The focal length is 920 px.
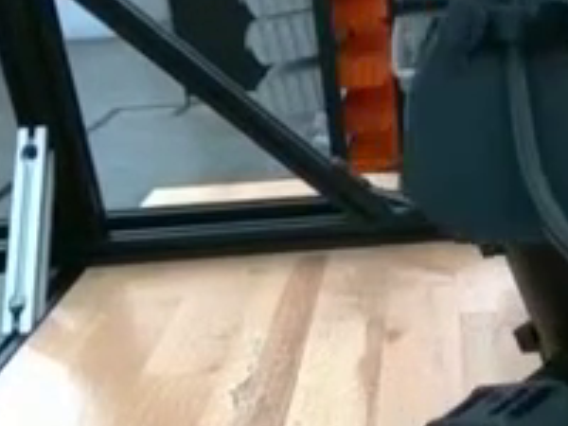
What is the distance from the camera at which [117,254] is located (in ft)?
2.375

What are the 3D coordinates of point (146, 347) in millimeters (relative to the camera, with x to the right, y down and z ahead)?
(-81, 83, 582)

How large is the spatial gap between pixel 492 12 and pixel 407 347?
1.034 feet

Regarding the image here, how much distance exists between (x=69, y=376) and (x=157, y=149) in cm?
314.6

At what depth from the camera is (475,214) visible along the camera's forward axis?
0.827 ft

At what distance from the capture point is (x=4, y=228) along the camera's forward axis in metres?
0.753

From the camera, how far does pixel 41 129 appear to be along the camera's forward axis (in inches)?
27.25

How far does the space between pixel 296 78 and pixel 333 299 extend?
86.42 inches

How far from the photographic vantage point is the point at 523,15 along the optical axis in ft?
0.794

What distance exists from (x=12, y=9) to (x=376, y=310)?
12.28 inches

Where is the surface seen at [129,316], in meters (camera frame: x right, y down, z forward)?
(-0.098, 0.070, 0.632)

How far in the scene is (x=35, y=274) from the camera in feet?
2.138

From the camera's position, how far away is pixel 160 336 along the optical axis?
0.596m

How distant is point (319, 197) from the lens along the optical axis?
74.6cm

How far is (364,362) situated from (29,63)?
0.320 meters

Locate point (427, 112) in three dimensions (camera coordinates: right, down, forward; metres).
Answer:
(0.040, -0.027, 0.254)

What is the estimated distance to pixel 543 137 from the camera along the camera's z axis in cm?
24.6
